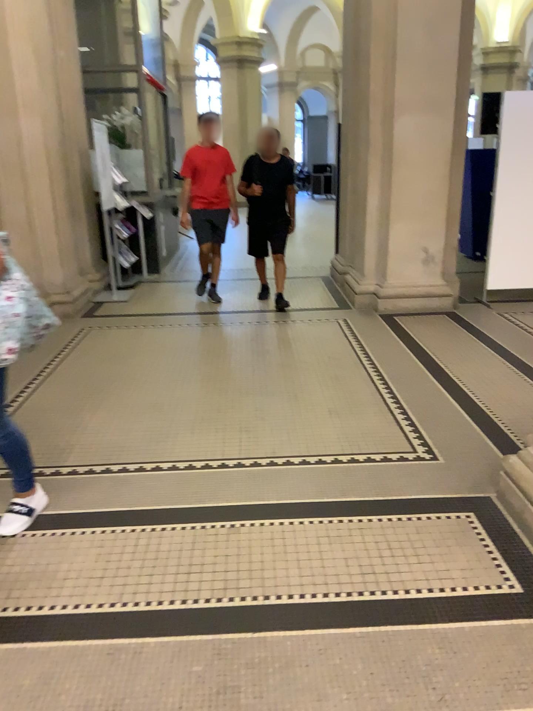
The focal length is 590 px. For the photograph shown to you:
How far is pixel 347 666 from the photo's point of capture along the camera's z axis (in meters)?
1.74

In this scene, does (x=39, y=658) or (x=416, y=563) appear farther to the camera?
(x=416, y=563)

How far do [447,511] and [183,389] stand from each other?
1.93 metres

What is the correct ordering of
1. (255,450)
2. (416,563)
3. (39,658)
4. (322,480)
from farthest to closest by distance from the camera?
(255,450) → (322,480) → (416,563) → (39,658)

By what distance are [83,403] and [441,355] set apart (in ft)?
8.30

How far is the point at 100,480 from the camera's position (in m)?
2.79

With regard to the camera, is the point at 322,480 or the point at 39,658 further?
the point at 322,480

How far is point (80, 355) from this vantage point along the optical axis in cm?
459

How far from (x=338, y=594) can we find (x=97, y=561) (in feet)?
2.96

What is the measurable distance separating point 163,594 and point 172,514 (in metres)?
0.50

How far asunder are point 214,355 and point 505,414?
6.90 ft

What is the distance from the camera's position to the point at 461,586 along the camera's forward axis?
2037mm

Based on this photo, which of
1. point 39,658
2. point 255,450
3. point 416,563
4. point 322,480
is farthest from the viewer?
point 255,450

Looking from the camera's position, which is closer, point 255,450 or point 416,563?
point 416,563

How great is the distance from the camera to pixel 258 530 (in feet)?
7.81

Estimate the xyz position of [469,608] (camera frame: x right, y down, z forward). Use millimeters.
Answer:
(669, 855, 1945)

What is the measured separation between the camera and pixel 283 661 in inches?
69.1

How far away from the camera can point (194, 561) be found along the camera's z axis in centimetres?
220

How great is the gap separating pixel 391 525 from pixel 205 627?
0.89m

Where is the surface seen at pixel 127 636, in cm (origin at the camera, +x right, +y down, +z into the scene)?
(-43, 90, 186)

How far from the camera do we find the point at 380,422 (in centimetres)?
332

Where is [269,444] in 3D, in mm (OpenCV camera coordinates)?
(21, 506, 3100)

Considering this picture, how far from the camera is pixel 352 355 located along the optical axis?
14.5ft
